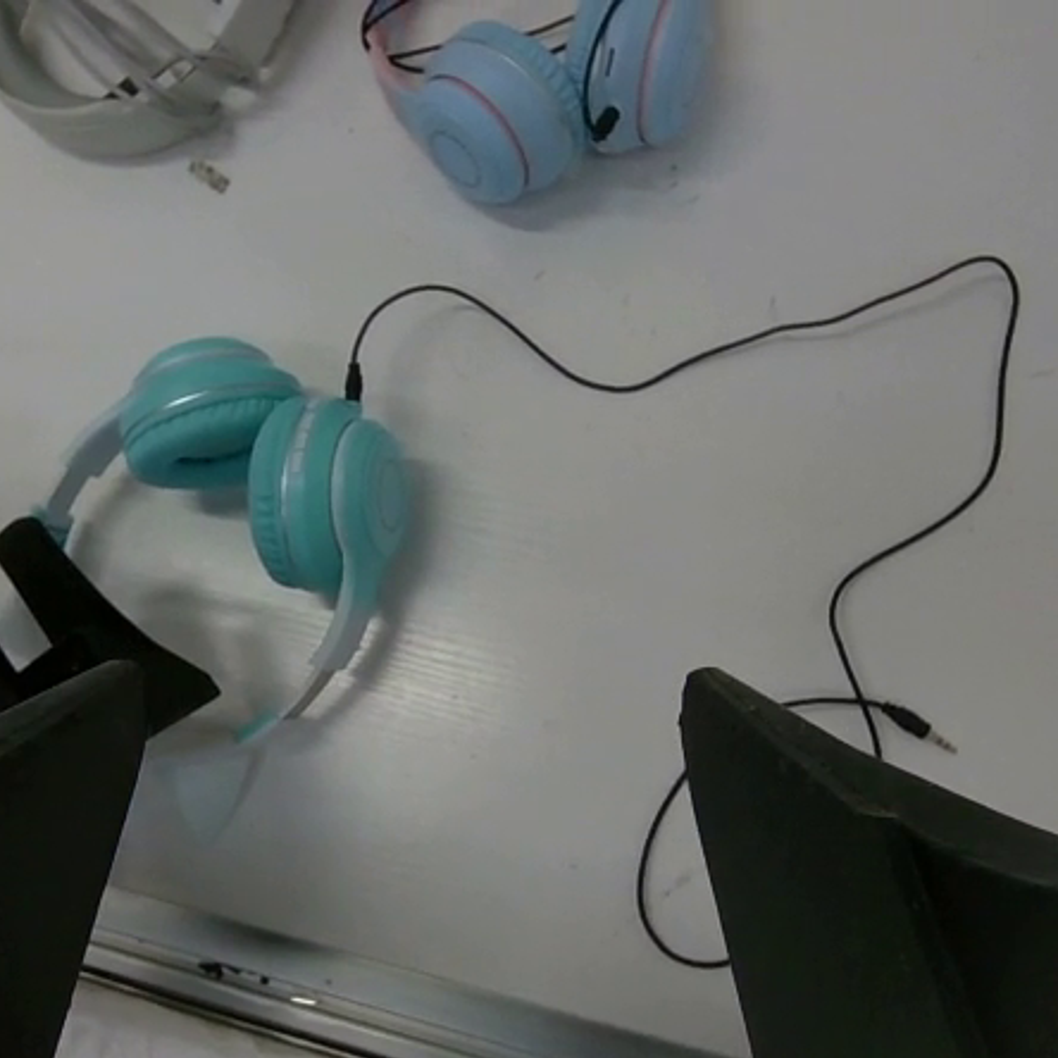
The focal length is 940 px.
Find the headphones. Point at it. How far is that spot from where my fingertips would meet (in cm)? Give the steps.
Where the fingertips would meet: pixel (408, 685), depth ≈ 14.9 cm
Headphones: pixel (506, 117), depth ≈ 42.6 cm
Ahead = object depth − fingertip depth = 42.6 − 14.9 = 27.7 cm
Right of the fingertips ≈ 3.4 cm
Down from the fingertips ≈ -22.4 cm
Distance = √(ahead² + right² + down²) = √(27.7² + 3.4² + (-22.4)²) = 35.8 cm
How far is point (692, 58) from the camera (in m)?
0.43
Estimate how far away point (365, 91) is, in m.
0.53
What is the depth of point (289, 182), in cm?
52.1
